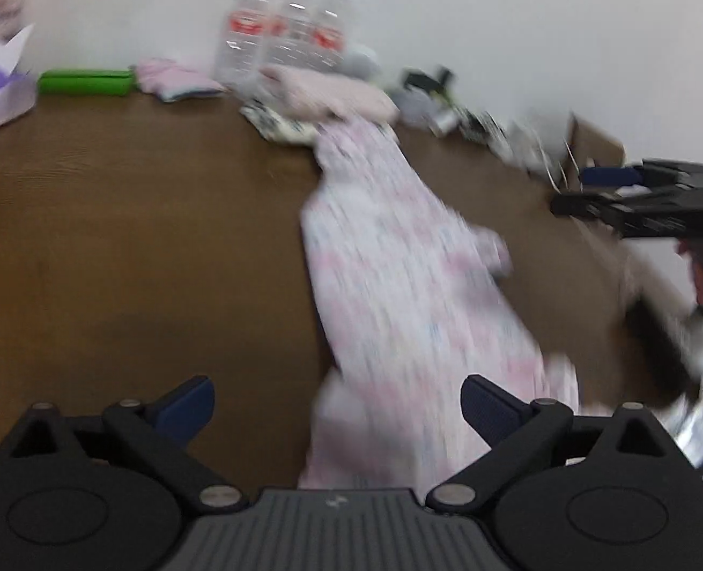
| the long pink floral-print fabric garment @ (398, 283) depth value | 323 millimetres |
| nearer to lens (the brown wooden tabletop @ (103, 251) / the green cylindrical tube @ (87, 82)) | the brown wooden tabletop |
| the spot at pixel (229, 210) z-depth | 332 millimetres |
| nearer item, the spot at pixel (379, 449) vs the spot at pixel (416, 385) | the spot at pixel (379, 449) |
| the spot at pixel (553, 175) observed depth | 881 millimetres |
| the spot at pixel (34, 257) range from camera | 215 millimetres |
